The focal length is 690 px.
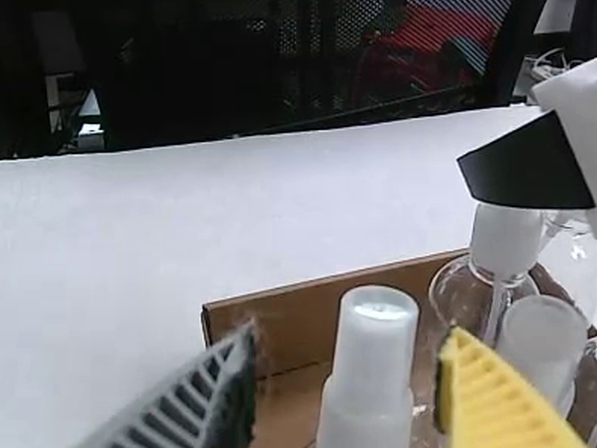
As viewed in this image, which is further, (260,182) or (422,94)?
(422,94)

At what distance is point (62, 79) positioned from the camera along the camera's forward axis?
6.337 feet

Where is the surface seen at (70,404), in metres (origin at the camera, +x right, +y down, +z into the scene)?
(-0.118, 0.093, 0.360)

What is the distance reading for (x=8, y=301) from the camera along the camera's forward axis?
1.339 ft

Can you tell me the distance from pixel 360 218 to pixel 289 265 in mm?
68

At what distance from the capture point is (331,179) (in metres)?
0.505

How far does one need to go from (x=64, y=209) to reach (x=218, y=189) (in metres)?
0.106

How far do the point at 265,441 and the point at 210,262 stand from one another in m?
0.131

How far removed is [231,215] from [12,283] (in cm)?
14.4

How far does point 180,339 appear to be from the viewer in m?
0.394

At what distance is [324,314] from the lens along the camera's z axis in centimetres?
35.9

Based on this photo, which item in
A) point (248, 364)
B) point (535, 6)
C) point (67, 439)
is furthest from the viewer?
point (535, 6)

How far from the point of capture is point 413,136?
0.550m

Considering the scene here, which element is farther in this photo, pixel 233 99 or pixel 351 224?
pixel 233 99

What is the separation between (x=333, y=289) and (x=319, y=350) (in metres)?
0.042

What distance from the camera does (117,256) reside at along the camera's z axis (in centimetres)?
43.9

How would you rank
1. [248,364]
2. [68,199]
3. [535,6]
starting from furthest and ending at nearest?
[535,6] > [68,199] > [248,364]

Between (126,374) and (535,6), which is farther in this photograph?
(535,6)

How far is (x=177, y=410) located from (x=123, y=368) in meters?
0.292

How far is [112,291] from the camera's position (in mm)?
418

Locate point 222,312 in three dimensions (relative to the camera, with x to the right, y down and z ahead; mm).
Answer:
(-37, 43, 336)

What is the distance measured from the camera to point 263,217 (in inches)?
18.61

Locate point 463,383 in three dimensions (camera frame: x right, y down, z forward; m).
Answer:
(0.027, 0.027, 0.115)
